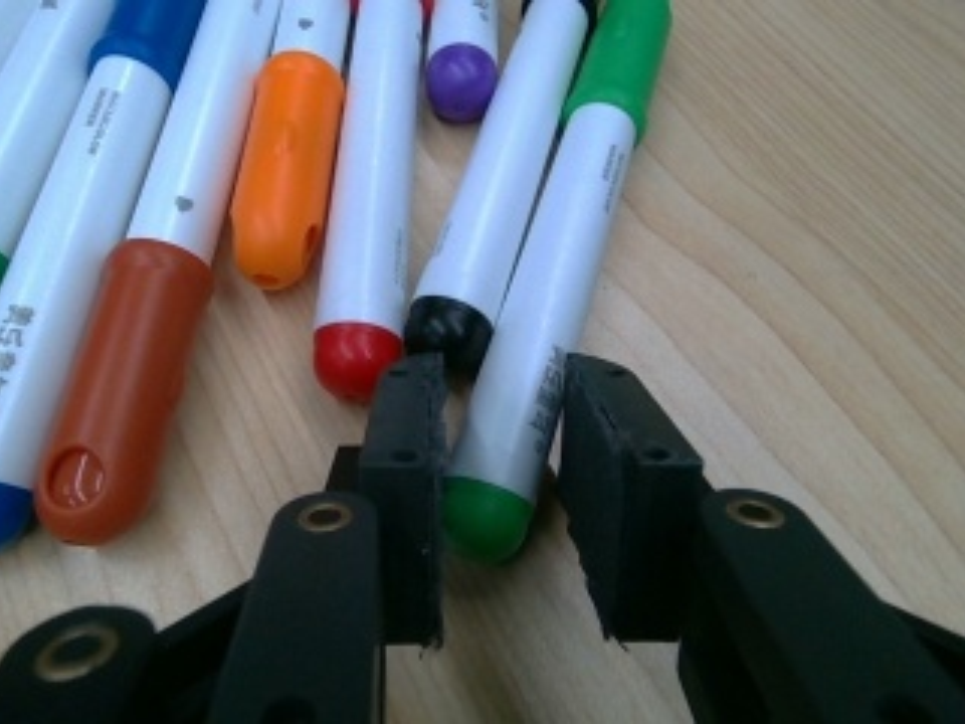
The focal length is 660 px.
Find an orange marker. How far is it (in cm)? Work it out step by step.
Pixel: (297, 116)
Edges: (248, 136), (332, 149)
Apparent size = sqrt((332 - 248)^2 + (149 - 136)^2) = 85 px
Actual size ≈ 1.5 cm
Depth = focal length * actual size / apparent size = 660 * 1.5 / 85 = 11.6 cm
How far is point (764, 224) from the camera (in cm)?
14.0
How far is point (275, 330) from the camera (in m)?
0.120
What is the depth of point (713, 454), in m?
0.118
